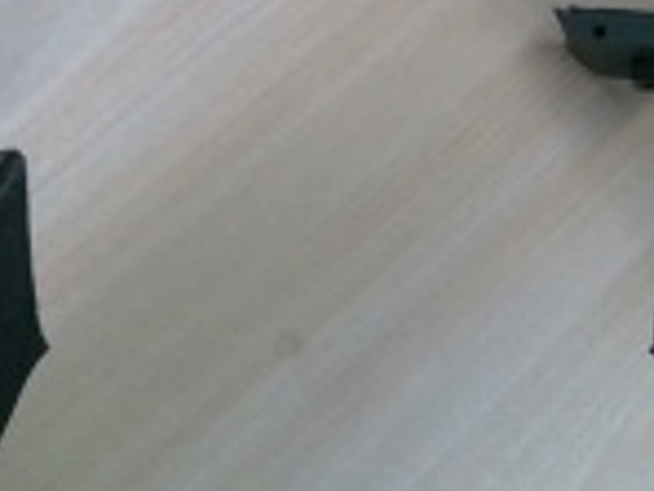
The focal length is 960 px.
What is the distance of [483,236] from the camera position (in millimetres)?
227

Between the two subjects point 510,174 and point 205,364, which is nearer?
point 205,364

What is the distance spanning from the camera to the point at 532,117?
233 millimetres

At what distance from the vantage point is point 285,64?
8.21 inches

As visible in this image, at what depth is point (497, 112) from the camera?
0.752 feet

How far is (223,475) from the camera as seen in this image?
203 millimetres

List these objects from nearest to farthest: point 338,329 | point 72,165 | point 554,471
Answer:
point 72,165 < point 338,329 < point 554,471

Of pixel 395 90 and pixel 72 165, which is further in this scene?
pixel 395 90

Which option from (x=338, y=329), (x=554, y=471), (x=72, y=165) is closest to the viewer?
(x=72, y=165)

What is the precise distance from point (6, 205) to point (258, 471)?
0.127m

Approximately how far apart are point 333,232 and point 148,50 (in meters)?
0.056

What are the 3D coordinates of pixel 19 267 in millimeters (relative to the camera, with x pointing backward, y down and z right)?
(-95, 2, -31)

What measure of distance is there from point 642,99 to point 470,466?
0.330ft

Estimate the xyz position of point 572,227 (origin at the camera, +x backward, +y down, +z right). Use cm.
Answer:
(-23.6, -0.5, 5.8)

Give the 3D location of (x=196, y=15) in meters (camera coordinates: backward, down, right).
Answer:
(-0.201, -0.049, -0.028)

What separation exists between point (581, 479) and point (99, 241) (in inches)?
4.97

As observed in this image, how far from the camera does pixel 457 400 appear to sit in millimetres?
224

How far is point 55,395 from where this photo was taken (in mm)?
189

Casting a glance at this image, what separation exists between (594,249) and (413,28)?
0.070m

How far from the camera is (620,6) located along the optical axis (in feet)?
0.800

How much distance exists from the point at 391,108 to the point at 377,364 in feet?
0.188

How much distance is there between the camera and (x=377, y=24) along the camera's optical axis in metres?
0.217

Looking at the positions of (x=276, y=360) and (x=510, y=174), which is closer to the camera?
(x=276, y=360)
